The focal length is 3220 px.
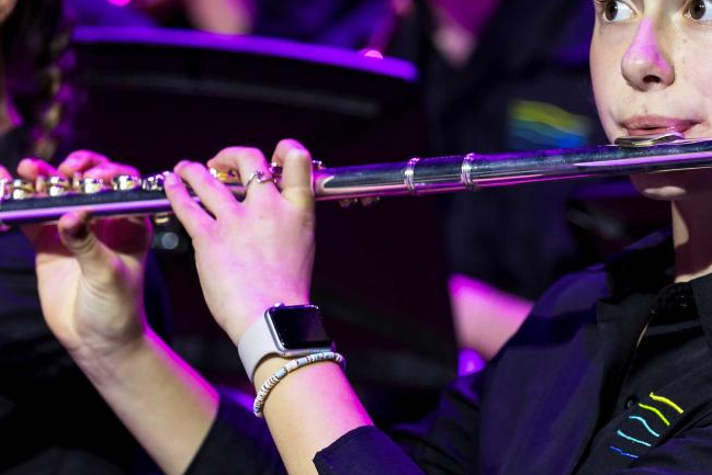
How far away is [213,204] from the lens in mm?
3087

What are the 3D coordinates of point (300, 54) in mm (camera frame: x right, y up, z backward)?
(-71, 232, -4078)

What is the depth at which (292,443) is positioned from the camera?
2.90 m

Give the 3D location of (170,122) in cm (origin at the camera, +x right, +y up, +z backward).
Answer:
(-25, 16, -440)

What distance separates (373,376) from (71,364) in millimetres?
1028

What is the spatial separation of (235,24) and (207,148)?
275 centimetres

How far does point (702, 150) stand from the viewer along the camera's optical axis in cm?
284

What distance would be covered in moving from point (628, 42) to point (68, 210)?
2.00 ft

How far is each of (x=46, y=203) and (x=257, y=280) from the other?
0.37m

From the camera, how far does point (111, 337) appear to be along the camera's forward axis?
11.1 ft

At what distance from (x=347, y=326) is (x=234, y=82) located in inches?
17.5

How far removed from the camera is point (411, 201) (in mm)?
4265

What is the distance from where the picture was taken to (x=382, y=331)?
451cm

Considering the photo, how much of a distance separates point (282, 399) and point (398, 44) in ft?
10.1

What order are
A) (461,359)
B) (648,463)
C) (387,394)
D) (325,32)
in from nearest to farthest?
(648,463) → (461,359) → (387,394) → (325,32)

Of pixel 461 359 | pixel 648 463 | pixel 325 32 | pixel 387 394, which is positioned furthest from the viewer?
pixel 325 32

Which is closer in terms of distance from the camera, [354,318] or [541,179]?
[541,179]

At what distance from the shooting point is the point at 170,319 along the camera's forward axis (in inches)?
163

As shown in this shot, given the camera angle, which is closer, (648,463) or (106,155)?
(648,463)

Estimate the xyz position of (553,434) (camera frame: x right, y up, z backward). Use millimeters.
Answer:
(193, -193, -3163)

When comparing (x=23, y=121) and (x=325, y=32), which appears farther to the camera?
(x=325, y=32)

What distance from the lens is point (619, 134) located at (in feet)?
10.0

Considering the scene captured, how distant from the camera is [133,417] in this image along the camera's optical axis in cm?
340
